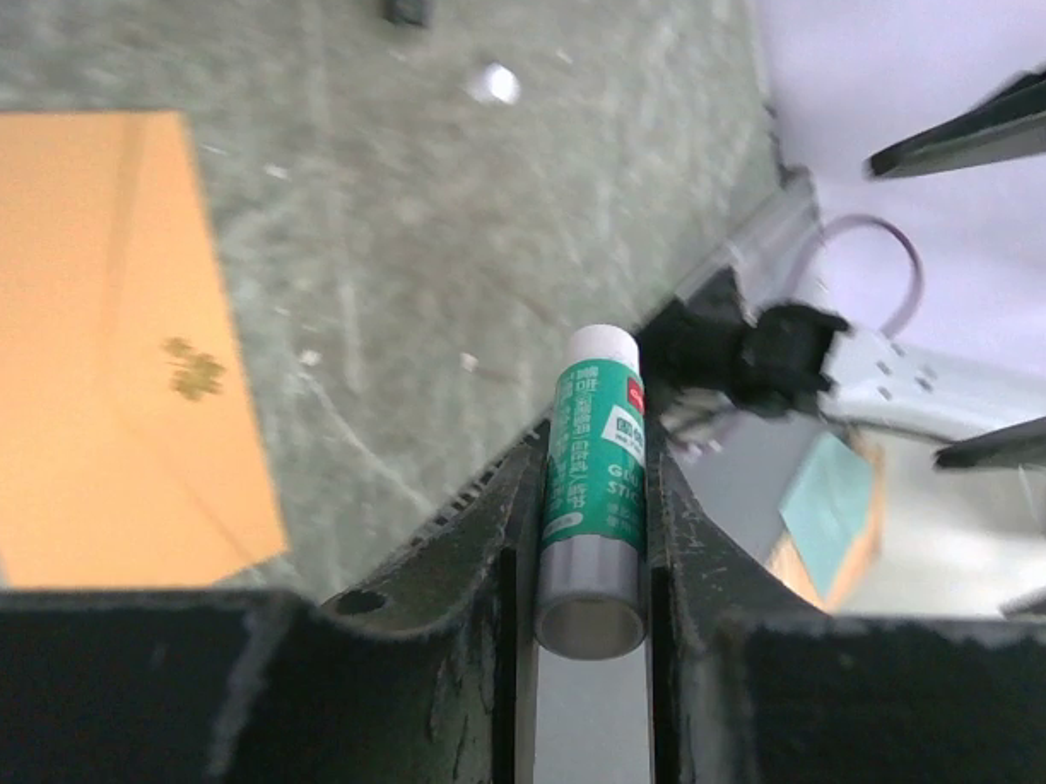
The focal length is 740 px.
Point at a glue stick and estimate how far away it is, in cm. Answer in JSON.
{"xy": [592, 526], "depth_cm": 10.1}
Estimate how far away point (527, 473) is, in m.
0.122
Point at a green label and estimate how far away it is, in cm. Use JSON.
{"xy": [597, 426], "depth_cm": 13.6}
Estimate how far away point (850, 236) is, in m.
0.826
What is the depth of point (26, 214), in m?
0.286
